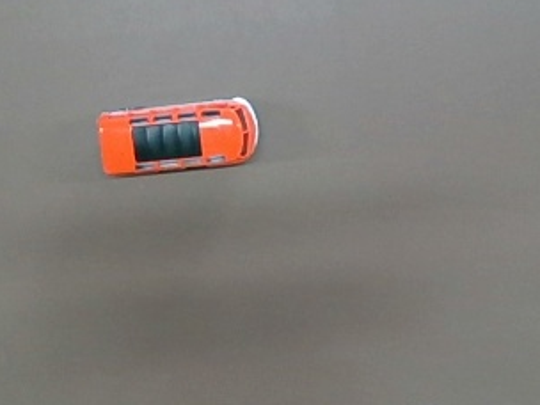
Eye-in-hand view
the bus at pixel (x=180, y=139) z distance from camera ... 51 centimeters.
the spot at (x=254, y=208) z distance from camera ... 58 centimeters.
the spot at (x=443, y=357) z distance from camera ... 61 centimeters.
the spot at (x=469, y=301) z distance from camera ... 60 centimeters.
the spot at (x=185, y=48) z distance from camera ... 55 centimeters.
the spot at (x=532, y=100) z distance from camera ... 56 centimeters.
